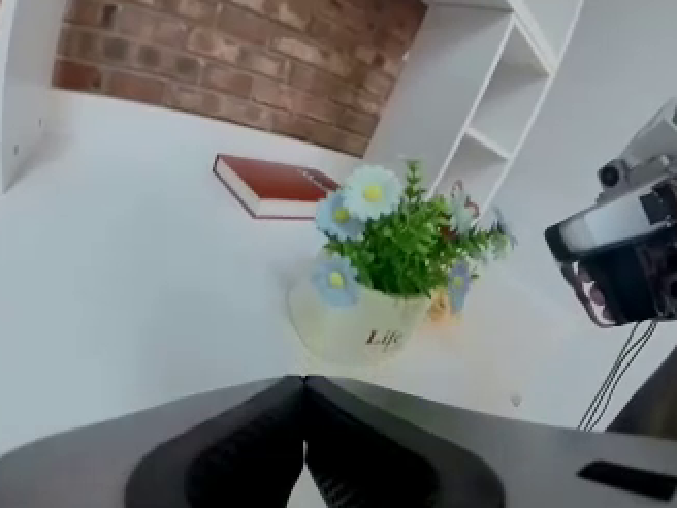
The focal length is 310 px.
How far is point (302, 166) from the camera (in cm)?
72.9
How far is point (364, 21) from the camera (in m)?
0.681
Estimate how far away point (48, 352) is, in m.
0.170
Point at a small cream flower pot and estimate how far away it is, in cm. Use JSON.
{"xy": [366, 331], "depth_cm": 25.5}
